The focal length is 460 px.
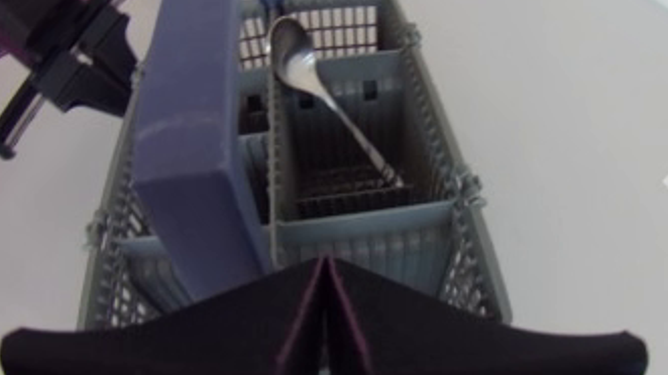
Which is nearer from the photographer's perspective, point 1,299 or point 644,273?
point 644,273

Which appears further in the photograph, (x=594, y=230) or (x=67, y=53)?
(x=594, y=230)

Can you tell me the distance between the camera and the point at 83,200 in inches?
13.08

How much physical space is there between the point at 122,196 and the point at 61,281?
0.147 metres

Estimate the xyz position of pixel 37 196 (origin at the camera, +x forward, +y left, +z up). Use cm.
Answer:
(33.9, 25.6, -1.3)

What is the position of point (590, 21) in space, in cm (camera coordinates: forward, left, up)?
(43.1, -28.8, 18.0)

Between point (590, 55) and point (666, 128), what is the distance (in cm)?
11.2

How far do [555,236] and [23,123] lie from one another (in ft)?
1.152

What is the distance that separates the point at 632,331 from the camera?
0.233 m

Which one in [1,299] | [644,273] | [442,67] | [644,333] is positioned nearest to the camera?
[644,333]

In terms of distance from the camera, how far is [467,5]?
460 mm

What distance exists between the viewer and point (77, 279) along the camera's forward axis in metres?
0.289

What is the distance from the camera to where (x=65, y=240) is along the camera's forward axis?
310 millimetres

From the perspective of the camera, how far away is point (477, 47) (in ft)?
1.348

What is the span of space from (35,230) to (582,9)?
0.598 metres

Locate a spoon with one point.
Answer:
(303, 63)

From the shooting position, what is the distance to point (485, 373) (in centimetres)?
4.1

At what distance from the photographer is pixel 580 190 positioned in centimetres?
30.1
